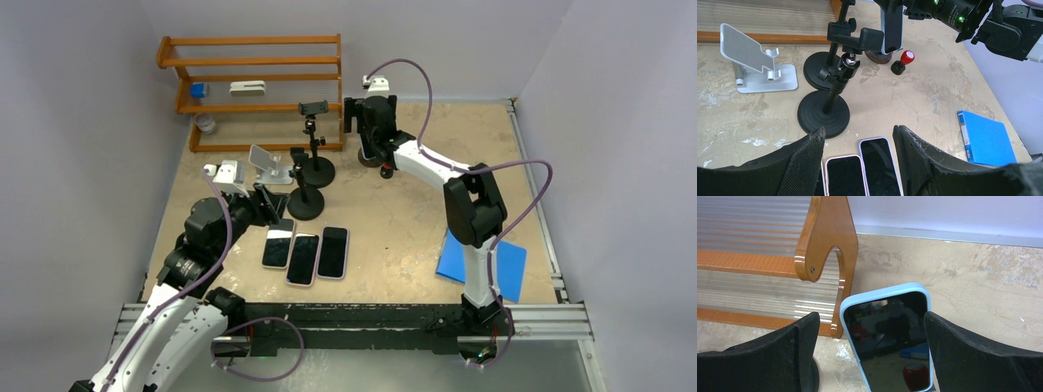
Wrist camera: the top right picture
### Compared with the jaws, is the red-topped stamp at pixel (904, 61) on the left or the right?
right

### Approach-axis distance from fingertips to the red-topped stamp at pixel (904, 61), please. (Unit: centimetres)
32.9 cm

